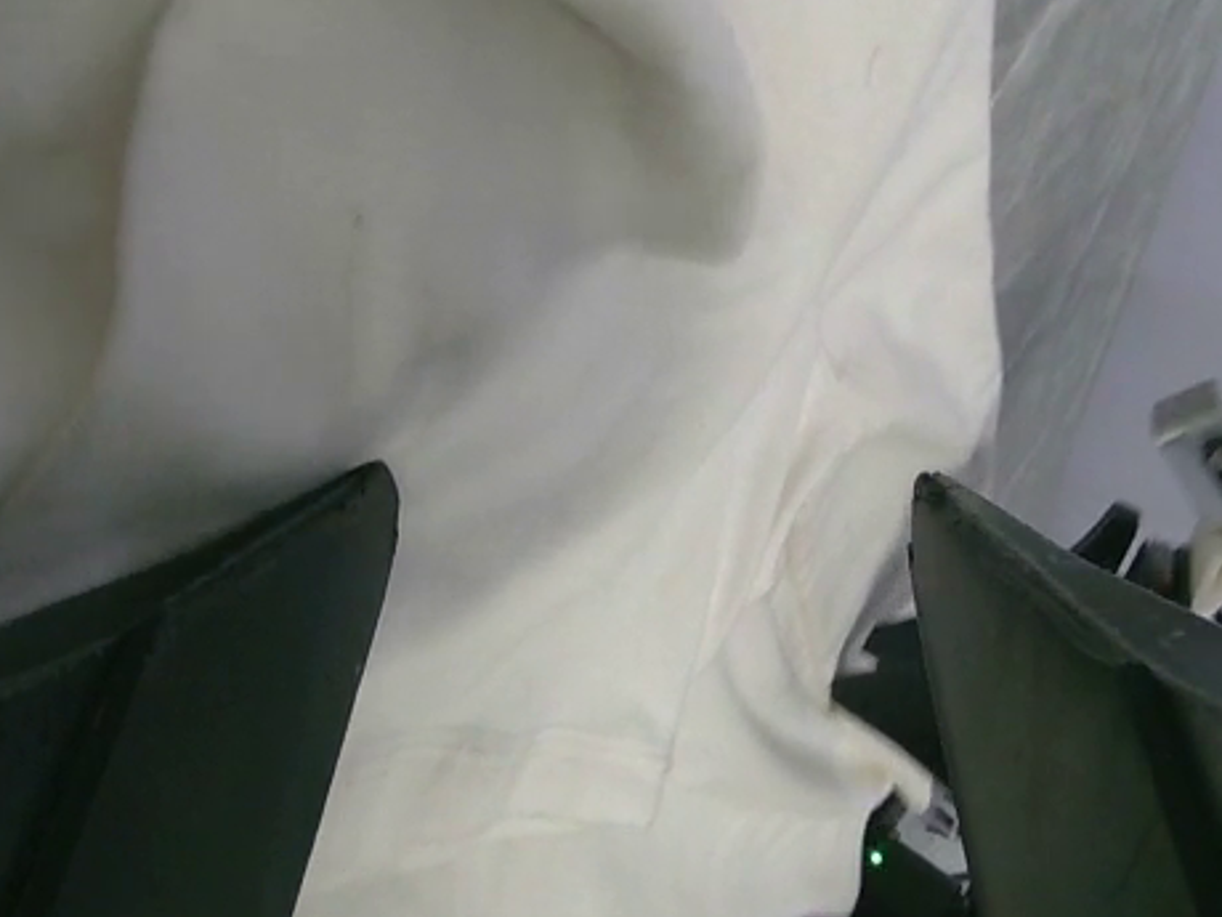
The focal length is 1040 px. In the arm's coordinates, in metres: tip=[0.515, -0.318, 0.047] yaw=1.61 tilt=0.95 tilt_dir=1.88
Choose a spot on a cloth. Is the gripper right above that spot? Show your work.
Cloth: pixel (482, 110)
Where the gripper would land: (486, 405)
Gap right in the image ≈ 0.010 m
Gap up in the image ≈ 0.045 m
Image right, in the arm's axes = (cos(yaw), sin(yaw)) = (cos(1.61), sin(1.61)) = (-0.039, 0.999)
Image up, in the arm's axes = (-sin(yaw), cos(yaw)) = (-0.999, -0.039)
Move = gap right × image right + gap up × image up = 0.010 × (-0.039, 0.999) + 0.045 × (-0.999, -0.039) = (-0.045, 0.008) m
Target = tip + move = (0.515, -0.318) + (-0.045, 0.008) = (0.470, -0.310) m
Length of the move = √((-0.045)² + 0.008²) = 0.046 m
Lined up (within 0.02 m)? 0.046 ≥ 0.02, so no
